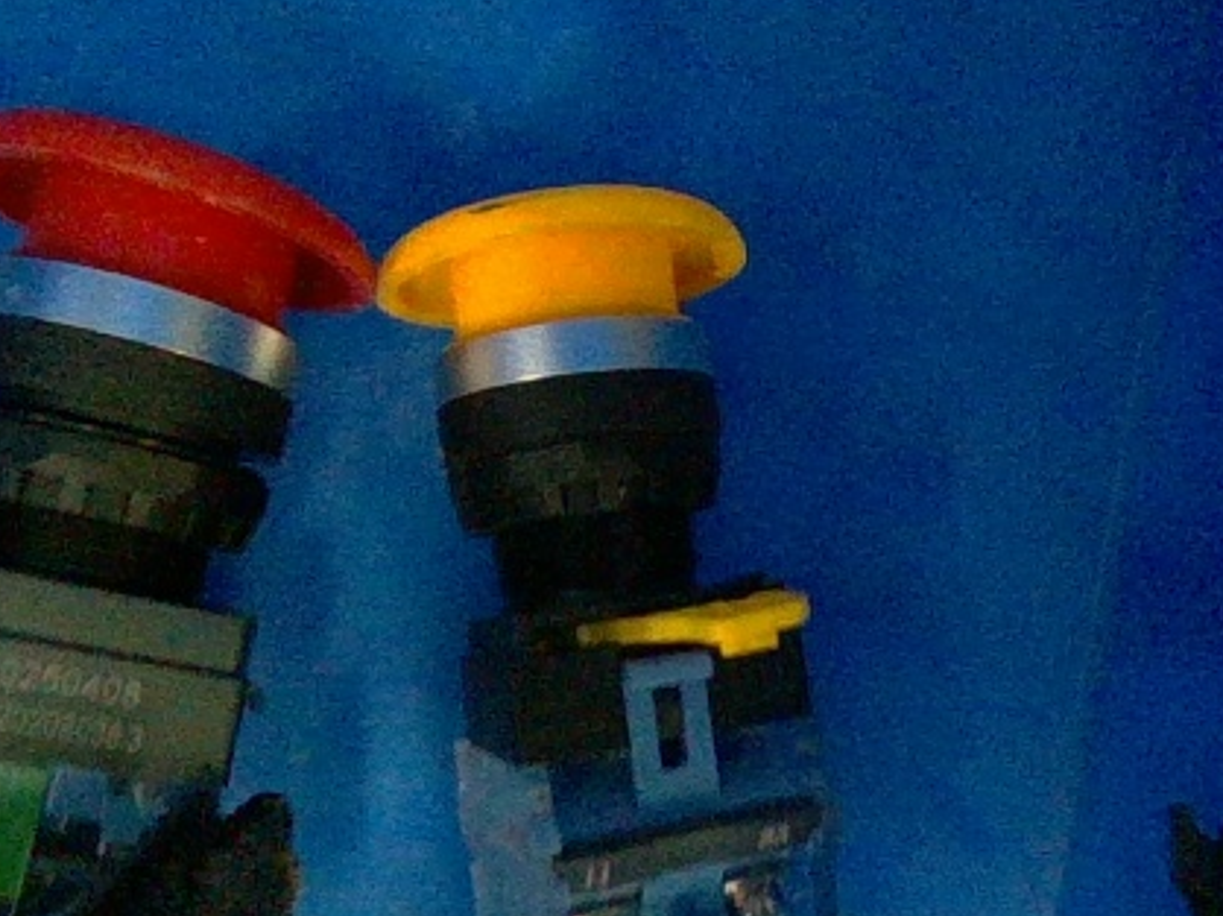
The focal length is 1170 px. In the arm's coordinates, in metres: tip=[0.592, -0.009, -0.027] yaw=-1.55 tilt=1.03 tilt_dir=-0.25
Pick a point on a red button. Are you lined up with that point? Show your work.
Red button: at (147, 212)
Going straight down, the gripper lands at: (637, 884)
Offset right in the image ≈ -0.059 m
Offset up in the image ≈ 0.055 m
Image right, in the arm's axes = (cos(yaw), sin(yaw)) = (cos(-1.55), sin(-1.55)) = (0.021, -1.000)
Image up, in the arm's axes = (-sin(yaw), cos(yaw)) = (1.000, 0.021)
Move = offset right · image right + offset up · image up = -0.059 · (0.021, -1.000) + 0.055 · (1.000, 0.021) = (0.054, 0.060) m
Goal = tip + move = (0.592, -0.009) + (0.054, 0.060) = (0.646, 0.051) m
Distance to move = √(0.054² + 0.060²) = 0.081 m
Lined up (within 0.02 m)? 0.081 ≥ 0.02, so no
